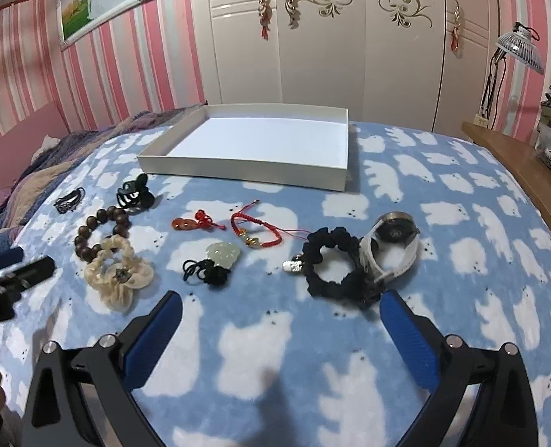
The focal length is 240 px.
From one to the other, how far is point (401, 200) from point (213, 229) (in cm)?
23.7

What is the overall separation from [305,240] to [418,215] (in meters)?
0.149

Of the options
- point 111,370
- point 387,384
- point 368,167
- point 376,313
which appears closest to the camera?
point 111,370

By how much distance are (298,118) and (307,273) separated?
383 millimetres

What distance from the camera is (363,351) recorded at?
158mm

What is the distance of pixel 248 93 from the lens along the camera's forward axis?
3.551ft

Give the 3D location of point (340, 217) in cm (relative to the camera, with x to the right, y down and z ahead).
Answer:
(7.4, -0.6, 26.6)

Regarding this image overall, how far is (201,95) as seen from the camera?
5.457 ft

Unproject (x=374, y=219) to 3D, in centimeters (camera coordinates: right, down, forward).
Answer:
(11.5, -0.5, 26.1)

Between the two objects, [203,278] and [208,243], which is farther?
[208,243]

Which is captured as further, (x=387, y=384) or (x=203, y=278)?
(x=203, y=278)

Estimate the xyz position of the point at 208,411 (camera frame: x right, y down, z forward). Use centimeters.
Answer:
(-5.0, 13.8, 13.1)

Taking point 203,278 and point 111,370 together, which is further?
point 203,278

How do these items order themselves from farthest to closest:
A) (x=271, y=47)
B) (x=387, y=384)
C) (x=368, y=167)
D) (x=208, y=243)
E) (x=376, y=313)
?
(x=271, y=47), (x=368, y=167), (x=208, y=243), (x=376, y=313), (x=387, y=384)

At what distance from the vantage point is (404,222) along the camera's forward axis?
21.1 centimetres

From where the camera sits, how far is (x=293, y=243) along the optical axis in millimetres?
244

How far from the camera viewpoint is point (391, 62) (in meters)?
0.846

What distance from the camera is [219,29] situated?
0.844 metres

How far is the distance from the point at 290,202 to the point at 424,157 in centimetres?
26.4

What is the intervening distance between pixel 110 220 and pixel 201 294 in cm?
20.5

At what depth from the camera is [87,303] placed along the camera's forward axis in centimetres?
19.4

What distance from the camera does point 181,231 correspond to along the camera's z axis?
0.868 feet

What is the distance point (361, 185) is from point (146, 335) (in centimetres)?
30.1
